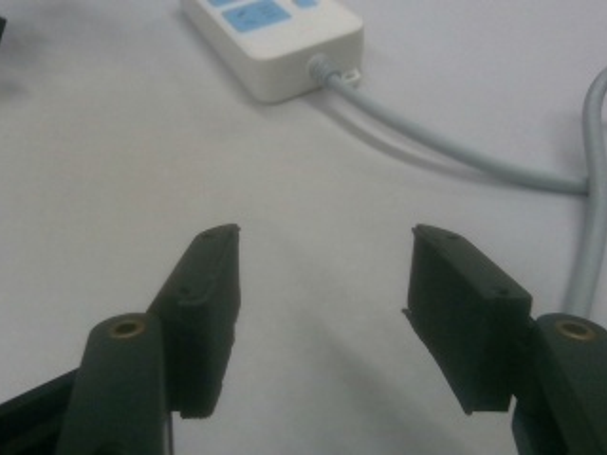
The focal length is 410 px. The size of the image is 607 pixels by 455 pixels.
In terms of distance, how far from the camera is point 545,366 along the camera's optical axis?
2.52 inches

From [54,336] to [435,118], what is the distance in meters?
0.204

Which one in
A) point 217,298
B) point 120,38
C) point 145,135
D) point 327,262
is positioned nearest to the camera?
point 217,298

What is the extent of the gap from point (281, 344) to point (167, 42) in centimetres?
24.1

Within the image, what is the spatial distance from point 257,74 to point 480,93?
0.125m

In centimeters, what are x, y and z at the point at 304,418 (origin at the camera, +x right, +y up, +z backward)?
(0.0, -6.2, -13.3)

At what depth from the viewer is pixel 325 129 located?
0.719 feet

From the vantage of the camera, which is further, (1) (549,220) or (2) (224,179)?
(2) (224,179)

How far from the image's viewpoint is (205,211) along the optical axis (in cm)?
18.8

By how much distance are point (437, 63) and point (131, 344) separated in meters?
0.250

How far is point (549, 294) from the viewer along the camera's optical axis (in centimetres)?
15.5

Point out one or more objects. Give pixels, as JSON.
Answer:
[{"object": "cable", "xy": [598, 194]}]

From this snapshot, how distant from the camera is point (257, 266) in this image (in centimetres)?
16.9

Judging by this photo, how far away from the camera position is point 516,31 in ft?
0.896

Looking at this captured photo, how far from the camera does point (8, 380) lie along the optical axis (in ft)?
0.469

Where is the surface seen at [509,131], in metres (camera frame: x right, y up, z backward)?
(0.104, 0.049, -0.212)

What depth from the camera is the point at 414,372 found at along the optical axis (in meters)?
0.140

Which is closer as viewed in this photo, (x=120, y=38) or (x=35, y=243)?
(x=35, y=243)
